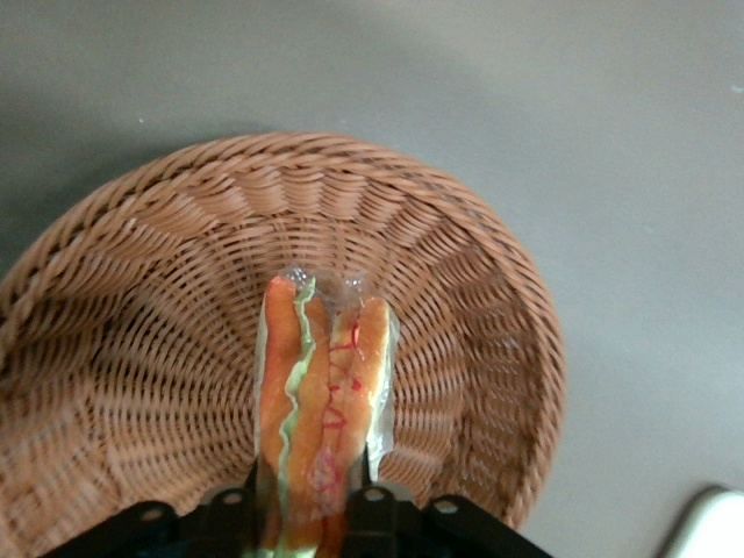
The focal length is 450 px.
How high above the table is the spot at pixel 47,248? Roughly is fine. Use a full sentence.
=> Relative to the table, the height of the spot at pixel 47,248 is 5 centimeters.
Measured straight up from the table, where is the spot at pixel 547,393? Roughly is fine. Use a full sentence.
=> Relative to the table, the height of the spot at pixel 547,393 is 5 centimeters.
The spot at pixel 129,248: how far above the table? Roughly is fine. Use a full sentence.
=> Relative to the table, the height of the spot at pixel 129,248 is 4 centimeters.
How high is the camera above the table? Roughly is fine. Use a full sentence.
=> The camera is 25 centimeters above the table.
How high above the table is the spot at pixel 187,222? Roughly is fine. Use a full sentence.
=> Measured up from the table, the spot at pixel 187,222 is at 3 centimeters.
